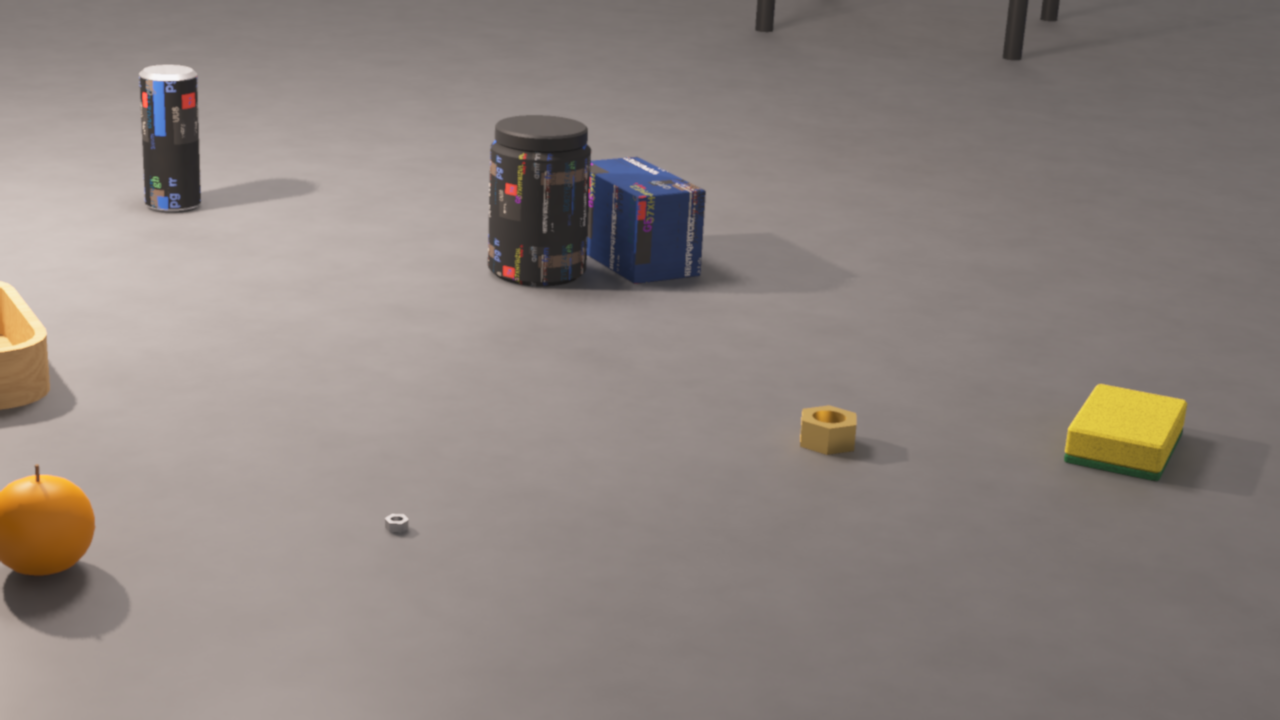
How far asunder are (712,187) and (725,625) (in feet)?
3.179

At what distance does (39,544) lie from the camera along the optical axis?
1062 mm

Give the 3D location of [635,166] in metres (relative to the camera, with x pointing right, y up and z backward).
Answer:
(-0.004, 0.179, -1.730)

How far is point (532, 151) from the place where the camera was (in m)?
1.597

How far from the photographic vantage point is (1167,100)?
252.9 cm

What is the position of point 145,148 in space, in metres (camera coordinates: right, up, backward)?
(-0.469, 0.201, -1.777)

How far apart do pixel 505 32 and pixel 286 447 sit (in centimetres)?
156.2

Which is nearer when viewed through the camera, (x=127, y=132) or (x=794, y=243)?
(x=794, y=243)

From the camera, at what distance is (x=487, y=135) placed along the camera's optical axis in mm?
2150

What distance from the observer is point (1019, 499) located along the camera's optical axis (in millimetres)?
1263

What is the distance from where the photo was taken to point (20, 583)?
42.54 inches

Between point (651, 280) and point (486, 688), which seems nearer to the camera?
point (486, 688)

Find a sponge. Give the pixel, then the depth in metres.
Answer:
[1126,432], 1.314 metres

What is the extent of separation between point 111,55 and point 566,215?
1084 mm

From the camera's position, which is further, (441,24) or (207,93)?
(441,24)

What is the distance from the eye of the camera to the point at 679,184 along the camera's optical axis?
167.8 cm

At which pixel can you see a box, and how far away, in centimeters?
[644,221], 164.3 centimeters

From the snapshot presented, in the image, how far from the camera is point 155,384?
1.380 metres

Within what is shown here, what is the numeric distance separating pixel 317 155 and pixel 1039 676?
1.208 m
